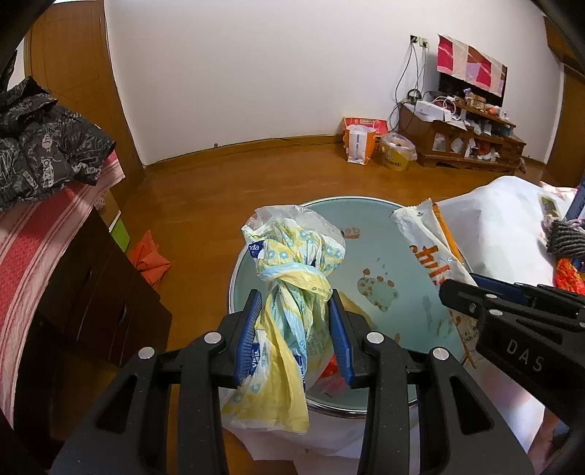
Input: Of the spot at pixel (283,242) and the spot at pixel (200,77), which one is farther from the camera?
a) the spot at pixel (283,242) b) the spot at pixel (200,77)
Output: b) the spot at pixel (200,77)
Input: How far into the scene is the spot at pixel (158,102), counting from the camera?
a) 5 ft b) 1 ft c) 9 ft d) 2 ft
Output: a) 5 ft
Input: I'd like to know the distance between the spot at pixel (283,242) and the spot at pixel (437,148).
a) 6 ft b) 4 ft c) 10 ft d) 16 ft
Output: a) 6 ft
